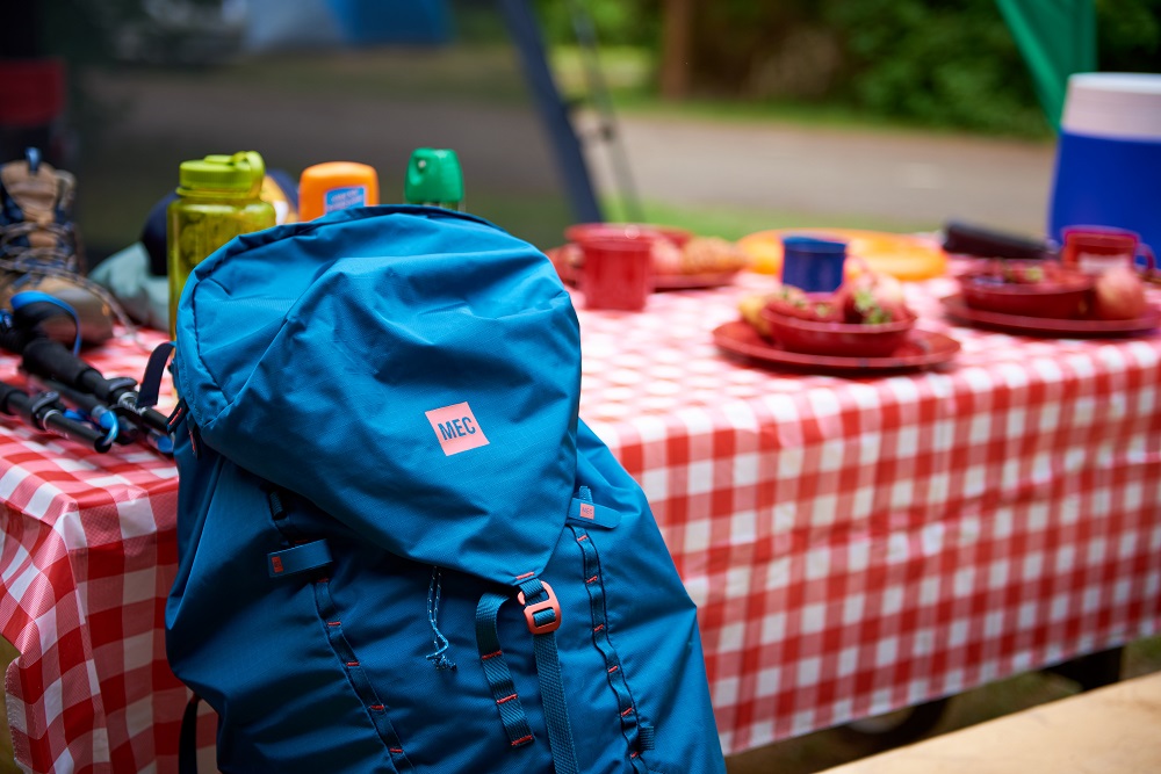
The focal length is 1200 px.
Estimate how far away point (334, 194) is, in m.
1.505
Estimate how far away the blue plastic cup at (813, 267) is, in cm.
198.8
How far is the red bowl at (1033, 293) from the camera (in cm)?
192.1
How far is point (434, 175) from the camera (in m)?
1.537
